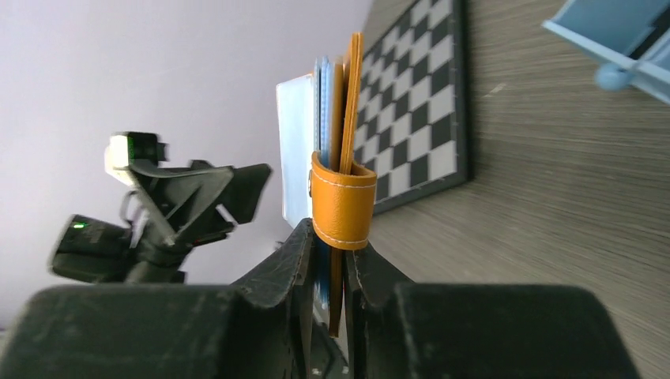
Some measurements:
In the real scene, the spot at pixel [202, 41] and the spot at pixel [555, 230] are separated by 68.3 centimeters, point to point.
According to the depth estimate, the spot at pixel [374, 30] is 65.7 centimeters from the camera.
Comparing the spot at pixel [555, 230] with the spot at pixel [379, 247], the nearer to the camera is the spot at pixel [555, 230].
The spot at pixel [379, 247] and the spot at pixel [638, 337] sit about 28.4 centimeters from each other.
